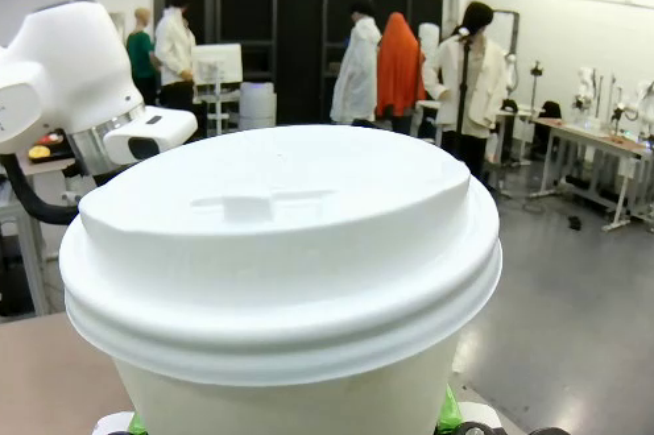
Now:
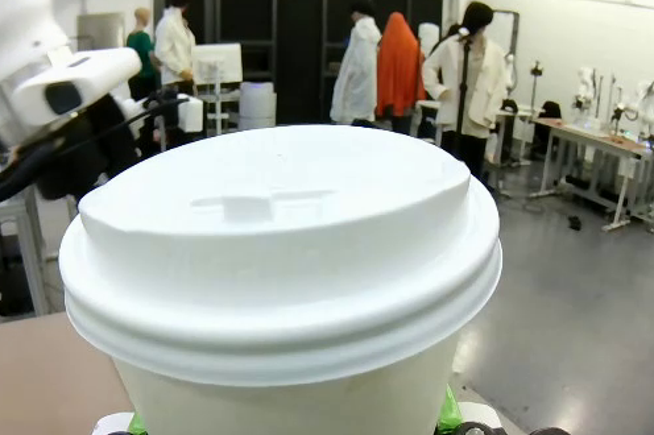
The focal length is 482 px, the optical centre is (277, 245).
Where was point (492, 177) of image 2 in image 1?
[492, 177]
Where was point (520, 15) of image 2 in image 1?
[520, 15]
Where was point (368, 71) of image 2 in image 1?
[368, 71]
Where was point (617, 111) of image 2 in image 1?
[617, 111]
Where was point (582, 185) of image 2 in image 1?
[582, 185]
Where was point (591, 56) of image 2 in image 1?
[591, 56]
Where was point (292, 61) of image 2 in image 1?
[292, 61]
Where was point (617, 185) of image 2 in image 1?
[617, 185]
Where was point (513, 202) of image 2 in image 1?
[513, 202]
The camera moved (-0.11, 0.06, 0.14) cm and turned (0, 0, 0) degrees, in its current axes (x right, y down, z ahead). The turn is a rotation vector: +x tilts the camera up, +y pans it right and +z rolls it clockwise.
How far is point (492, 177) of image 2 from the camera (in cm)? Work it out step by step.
Same point in image 1: (492, 177)
Lens distortion: too large to triangulate
Estimated depth ≈ 441.1 cm
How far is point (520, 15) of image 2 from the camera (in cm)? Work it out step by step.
Same point in image 1: (520, 15)
Lens distortion: too large to triangulate
Estimated depth ≈ 562.8 cm
